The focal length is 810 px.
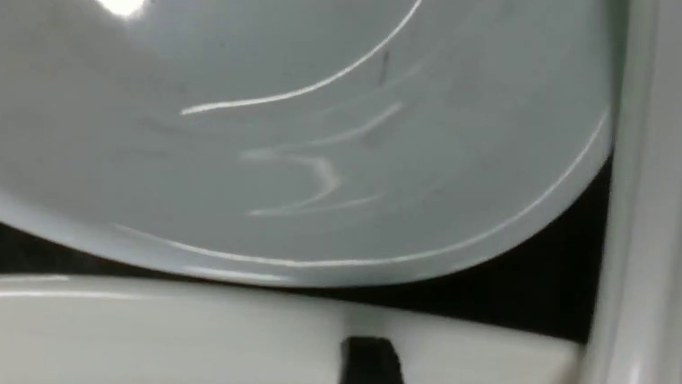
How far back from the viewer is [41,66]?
11.9cm

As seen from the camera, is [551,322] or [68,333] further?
[551,322]

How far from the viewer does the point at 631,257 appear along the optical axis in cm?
10.9

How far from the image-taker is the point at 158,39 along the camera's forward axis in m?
0.127

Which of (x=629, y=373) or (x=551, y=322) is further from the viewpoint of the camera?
(x=551, y=322)

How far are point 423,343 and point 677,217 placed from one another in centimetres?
3.7

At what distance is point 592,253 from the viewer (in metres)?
0.136

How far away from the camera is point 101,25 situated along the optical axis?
0.126 m

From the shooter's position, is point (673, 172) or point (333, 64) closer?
point (673, 172)

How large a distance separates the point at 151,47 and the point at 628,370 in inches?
3.27

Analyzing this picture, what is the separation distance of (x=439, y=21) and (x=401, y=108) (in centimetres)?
1.6

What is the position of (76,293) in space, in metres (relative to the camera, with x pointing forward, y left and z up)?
(0.113, 0.038, -0.015)

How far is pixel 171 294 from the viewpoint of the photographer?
11.4cm

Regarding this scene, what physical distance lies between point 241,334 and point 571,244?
5.6 centimetres

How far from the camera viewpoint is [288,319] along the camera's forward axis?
114mm

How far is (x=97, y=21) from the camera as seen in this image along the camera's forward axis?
12.6 cm

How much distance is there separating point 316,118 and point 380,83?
0.012 meters

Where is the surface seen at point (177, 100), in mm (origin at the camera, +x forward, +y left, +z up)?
(125, 26, 14)

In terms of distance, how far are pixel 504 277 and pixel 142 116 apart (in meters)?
0.063

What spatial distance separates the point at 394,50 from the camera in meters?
0.130

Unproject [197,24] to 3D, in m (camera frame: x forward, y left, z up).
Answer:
(0.128, 0.023, 0.027)
